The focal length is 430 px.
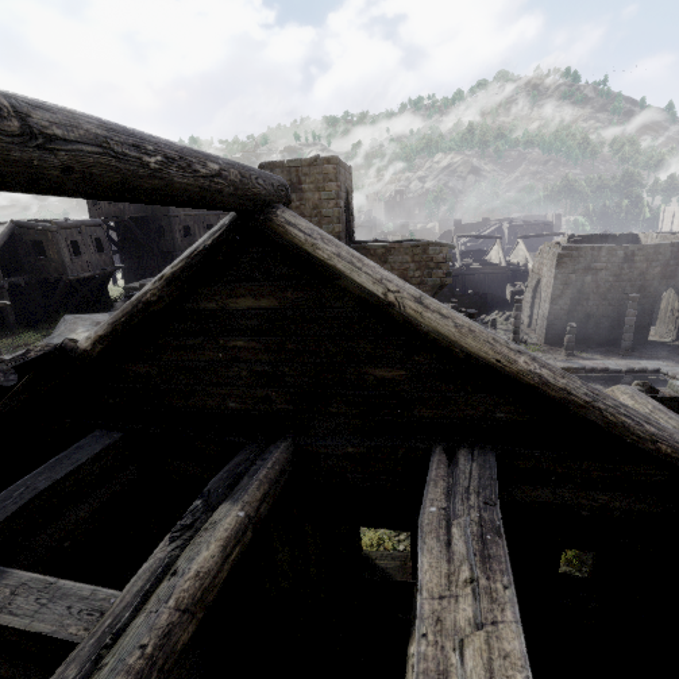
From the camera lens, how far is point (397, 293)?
13.9 ft

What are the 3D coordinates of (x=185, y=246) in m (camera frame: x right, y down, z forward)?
(-12.16, -7.34, 34.48)

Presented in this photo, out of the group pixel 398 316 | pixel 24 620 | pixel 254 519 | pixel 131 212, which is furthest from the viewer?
pixel 131 212

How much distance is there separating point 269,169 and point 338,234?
4917 millimetres

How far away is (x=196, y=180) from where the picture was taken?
10.6 feet

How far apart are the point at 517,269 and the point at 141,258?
36268mm

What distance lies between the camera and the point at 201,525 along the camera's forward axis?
3692 millimetres

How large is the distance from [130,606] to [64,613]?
464 mm

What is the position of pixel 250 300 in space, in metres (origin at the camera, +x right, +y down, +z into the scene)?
(-0.97, -0.42, 4.73)

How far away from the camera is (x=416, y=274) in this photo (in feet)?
80.7

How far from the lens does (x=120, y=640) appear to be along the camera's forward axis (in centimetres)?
262

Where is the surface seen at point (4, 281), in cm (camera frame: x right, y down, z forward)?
(-1769, -305, 2295)

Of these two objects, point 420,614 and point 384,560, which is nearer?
point 420,614

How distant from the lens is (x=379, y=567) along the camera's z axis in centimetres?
566

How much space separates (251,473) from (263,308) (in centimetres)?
173

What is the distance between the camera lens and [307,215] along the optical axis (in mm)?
23490

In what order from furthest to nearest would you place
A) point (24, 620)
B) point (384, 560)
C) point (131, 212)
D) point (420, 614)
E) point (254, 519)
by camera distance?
point (131, 212)
point (384, 560)
point (254, 519)
point (24, 620)
point (420, 614)

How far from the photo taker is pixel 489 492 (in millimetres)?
3633

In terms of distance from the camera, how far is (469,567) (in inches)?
113

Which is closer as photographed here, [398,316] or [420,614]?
[420,614]

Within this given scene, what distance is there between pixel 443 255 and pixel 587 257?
12.3 m

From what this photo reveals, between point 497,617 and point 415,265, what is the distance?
2291cm

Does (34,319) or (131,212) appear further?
(131,212)
